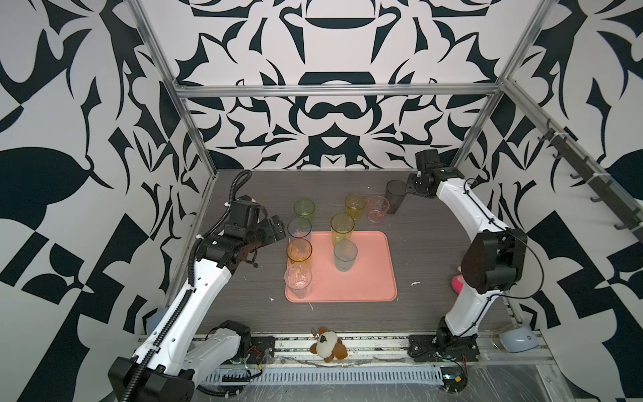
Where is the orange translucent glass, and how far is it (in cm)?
(297, 251), 88.4 cm
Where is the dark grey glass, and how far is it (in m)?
(397, 190), 0.991 m
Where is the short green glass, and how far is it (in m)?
(302, 207), 1.024 m
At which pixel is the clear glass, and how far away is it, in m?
(299, 280), 0.879 m
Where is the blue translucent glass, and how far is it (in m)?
(297, 226), 0.881 m
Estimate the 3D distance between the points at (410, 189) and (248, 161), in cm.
77.9
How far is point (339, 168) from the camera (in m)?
1.275
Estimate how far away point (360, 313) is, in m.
0.826
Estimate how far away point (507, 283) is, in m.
0.520
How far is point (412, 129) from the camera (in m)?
1.124
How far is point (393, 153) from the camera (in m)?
1.224
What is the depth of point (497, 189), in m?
0.975
